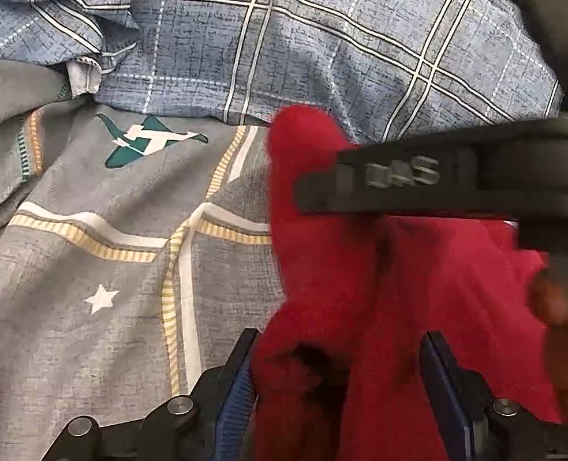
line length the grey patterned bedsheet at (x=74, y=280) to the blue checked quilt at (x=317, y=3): 25 cm
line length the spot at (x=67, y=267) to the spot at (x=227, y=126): 18 cm
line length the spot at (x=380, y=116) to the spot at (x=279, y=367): 24 cm
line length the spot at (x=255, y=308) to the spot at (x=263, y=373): 5 cm
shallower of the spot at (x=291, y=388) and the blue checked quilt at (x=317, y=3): the spot at (x=291, y=388)
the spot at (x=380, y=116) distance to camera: 29 cm
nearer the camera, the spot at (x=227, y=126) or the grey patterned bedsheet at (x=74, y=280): the grey patterned bedsheet at (x=74, y=280)
